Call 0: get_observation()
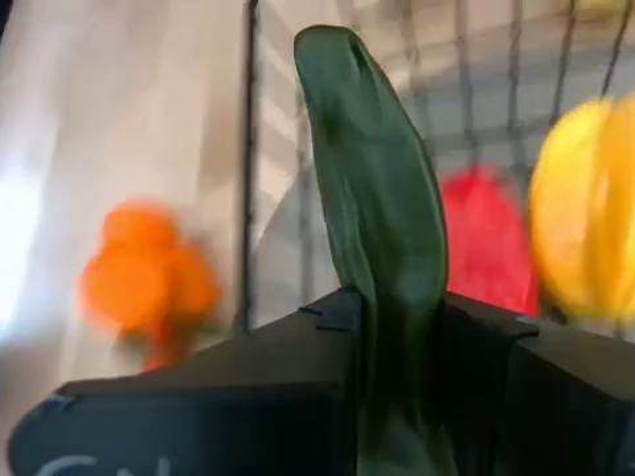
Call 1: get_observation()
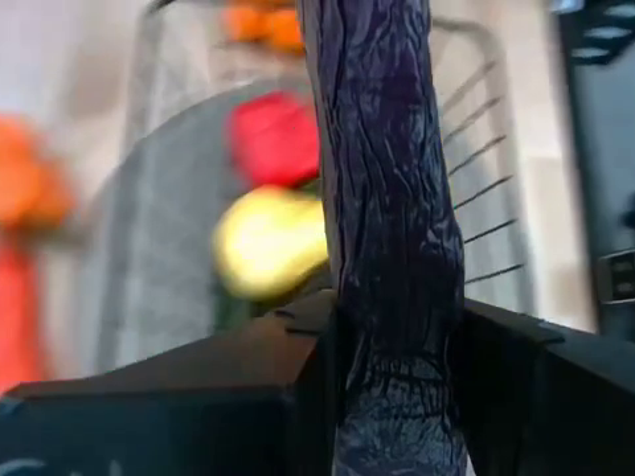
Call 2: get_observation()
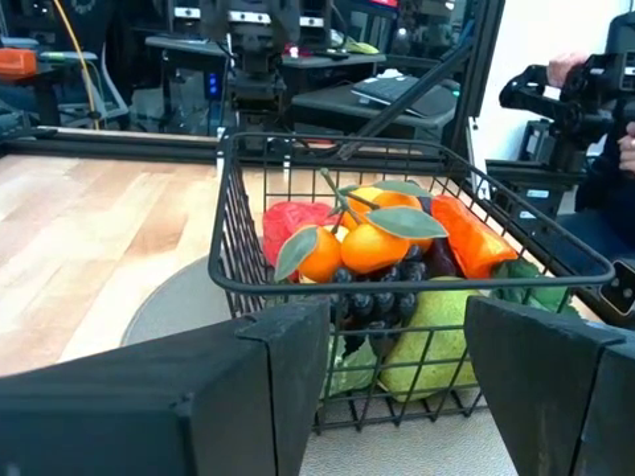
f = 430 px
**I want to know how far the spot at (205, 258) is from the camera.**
46 cm.

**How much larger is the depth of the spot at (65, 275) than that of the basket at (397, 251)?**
15 cm.

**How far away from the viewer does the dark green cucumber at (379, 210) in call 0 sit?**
10 cm.

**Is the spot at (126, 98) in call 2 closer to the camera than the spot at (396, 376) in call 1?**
No.

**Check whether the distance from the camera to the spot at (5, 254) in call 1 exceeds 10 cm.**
Yes.

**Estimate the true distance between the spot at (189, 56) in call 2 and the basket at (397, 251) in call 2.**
117 cm.

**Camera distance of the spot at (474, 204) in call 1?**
38 cm.

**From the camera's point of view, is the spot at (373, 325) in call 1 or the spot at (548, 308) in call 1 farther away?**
The spot at (548, 308) in call 1.

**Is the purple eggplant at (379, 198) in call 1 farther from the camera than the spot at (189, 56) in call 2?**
No.

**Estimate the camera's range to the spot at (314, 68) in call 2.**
111 cm.

